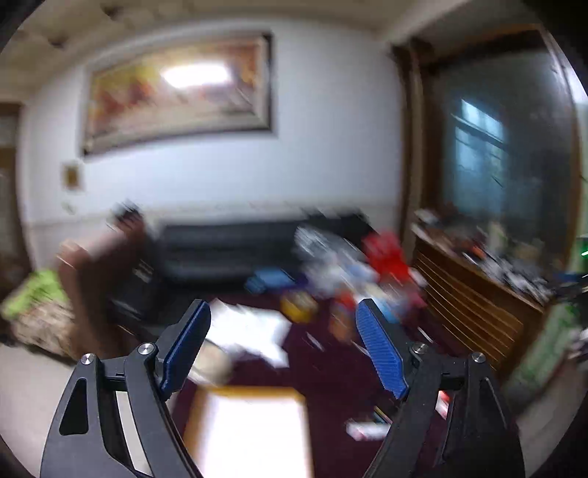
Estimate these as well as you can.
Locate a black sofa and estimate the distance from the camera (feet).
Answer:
column 228, row 250, 5.5 feet
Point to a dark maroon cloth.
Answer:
column 331, row 371
